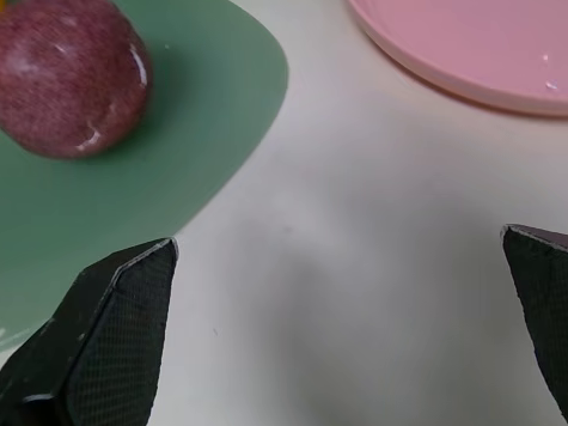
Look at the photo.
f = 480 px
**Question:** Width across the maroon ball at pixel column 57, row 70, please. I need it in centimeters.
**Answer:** About 5.9cm.

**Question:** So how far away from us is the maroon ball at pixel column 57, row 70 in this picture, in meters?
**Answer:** About 0.156m.

